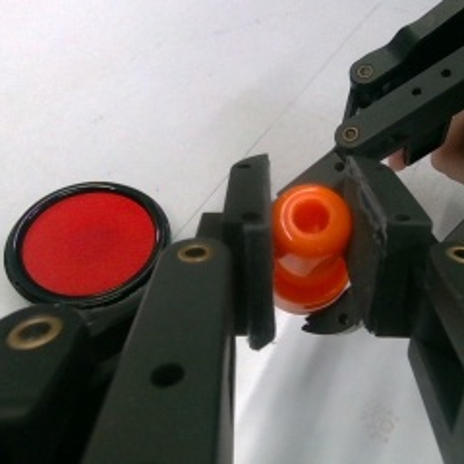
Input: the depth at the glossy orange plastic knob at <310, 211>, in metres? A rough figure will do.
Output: 0.10m.
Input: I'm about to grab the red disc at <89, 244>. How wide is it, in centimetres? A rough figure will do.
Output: 5cm.
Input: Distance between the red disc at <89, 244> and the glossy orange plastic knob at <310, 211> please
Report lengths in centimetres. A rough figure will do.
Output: 12cm.
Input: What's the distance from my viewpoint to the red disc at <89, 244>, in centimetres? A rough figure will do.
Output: 18cm.
